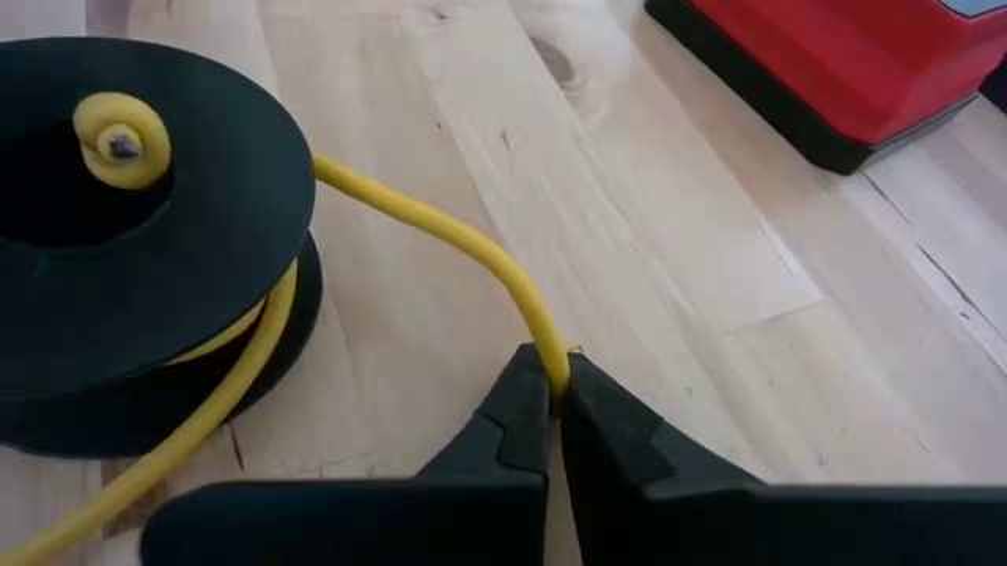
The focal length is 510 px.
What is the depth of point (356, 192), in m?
0.098
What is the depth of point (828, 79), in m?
0.172
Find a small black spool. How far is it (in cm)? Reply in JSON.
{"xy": [137, 268], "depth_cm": 7.3}
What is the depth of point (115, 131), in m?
0.074
